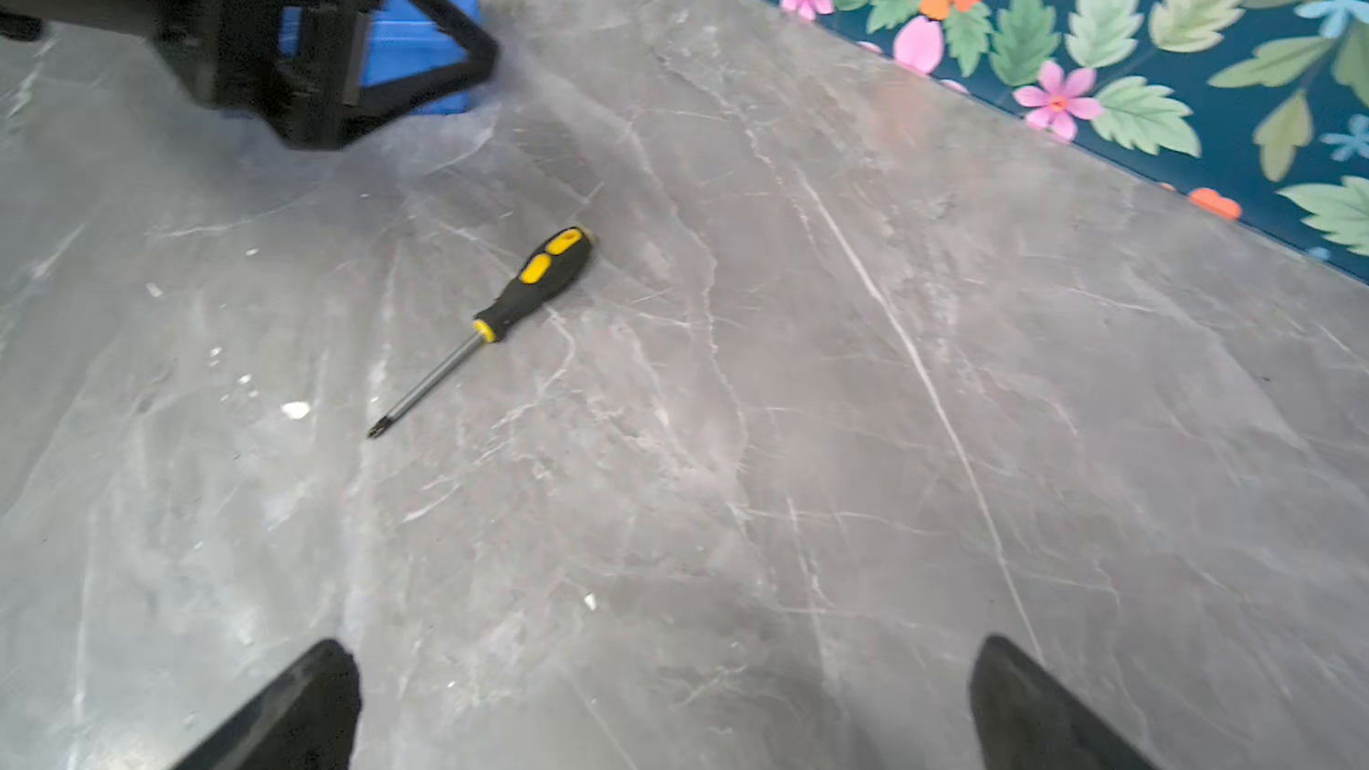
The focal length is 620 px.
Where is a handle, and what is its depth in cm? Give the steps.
Position in the image: (557, 262)
Edges: (477, 330), (590, 235)
Size in pixels = √((590 - 477)² + (330 - 235)²) = 148 px
Physical size ≈ 8.4 cm
Depth = focal length · physical size / size in pixels = 620 · 8.4 / 148 = 35.2 cm
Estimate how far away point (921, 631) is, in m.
0.267
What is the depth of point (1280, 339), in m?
0.378
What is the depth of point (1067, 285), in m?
0.396
